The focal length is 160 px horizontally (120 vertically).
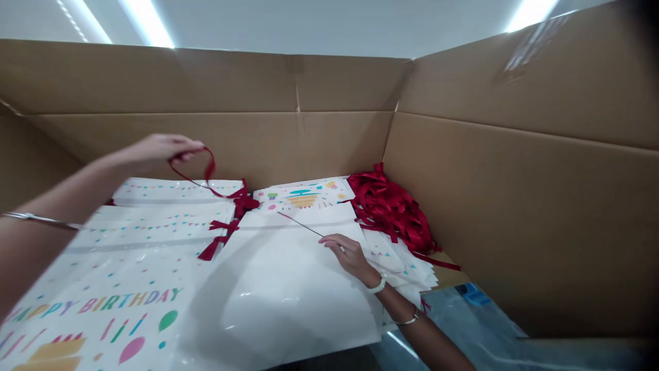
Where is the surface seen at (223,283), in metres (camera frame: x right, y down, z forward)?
(-0.240, 0.298, 0.372)

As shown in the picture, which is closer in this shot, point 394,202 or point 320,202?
point 394,202

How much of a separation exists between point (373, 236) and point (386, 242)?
0.141ft

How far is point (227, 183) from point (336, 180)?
45.7 centimetres

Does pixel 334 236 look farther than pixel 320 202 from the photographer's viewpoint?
No

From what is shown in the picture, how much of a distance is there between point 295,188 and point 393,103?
58.5cm

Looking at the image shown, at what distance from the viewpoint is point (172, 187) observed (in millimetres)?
596

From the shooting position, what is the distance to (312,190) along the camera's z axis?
749 mm

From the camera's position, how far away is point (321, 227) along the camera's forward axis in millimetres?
510

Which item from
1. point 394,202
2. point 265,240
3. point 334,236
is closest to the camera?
point 334,236

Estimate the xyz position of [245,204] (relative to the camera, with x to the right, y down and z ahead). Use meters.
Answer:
(-0.308, 0.089, 0.600)

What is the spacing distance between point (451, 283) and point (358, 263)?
0.998 ft

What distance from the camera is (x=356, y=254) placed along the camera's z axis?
315mm

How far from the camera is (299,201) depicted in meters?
0.674

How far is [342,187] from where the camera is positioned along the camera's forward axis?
729mm

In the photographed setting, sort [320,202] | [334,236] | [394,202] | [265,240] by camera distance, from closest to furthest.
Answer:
[334,236] → [265,240] → [394,202] → [320,202]

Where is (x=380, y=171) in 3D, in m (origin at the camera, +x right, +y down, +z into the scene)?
(0.250, -0.092, 0.757)

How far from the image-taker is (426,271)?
430 mm

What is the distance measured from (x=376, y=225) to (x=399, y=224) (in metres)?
0.075

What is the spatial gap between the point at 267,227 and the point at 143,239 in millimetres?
345

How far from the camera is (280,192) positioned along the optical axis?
2.389 ft

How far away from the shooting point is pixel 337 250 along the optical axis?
0.321m

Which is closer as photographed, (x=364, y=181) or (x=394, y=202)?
(x=394, y=202)
